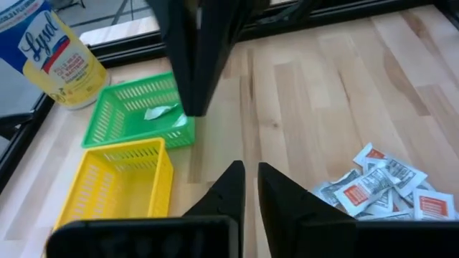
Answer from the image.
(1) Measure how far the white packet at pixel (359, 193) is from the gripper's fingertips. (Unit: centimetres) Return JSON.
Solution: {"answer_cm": 18.0}
